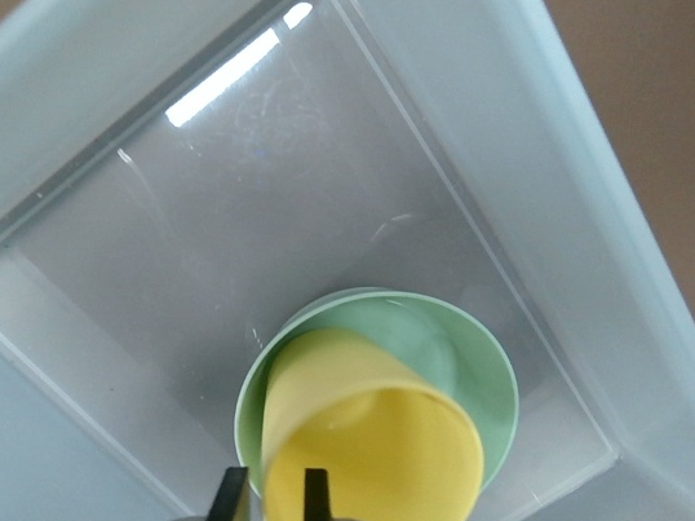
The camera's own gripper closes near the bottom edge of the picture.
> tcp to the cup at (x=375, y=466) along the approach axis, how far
Roughly 0.051 metres
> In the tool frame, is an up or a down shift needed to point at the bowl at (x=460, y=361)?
Up
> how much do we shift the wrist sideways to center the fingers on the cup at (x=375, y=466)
0.039 metres right
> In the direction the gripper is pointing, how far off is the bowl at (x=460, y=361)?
Roughly 0.079 metres
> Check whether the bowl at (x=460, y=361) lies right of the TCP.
Yes
